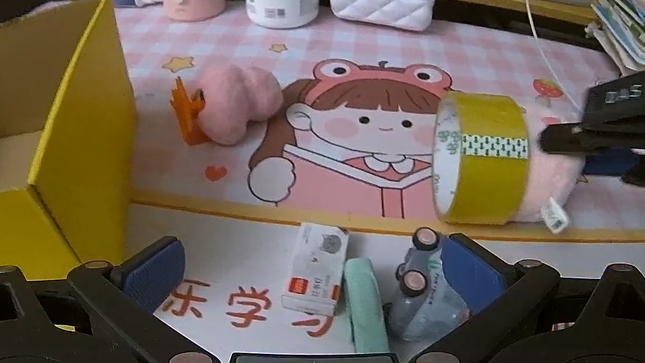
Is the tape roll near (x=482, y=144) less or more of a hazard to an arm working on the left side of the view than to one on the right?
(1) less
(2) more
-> 1
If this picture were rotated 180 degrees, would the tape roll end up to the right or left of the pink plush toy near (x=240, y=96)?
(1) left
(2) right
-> 1
